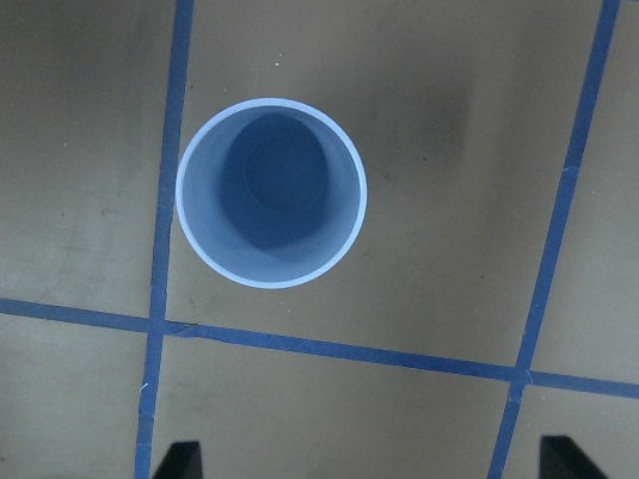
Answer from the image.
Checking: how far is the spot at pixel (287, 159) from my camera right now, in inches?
12.9

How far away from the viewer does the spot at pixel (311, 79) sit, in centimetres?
32.1

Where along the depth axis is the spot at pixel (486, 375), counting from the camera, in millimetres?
359

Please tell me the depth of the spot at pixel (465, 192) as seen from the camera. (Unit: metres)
0.335

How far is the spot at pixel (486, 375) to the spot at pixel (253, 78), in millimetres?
237

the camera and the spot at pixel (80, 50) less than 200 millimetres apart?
No.

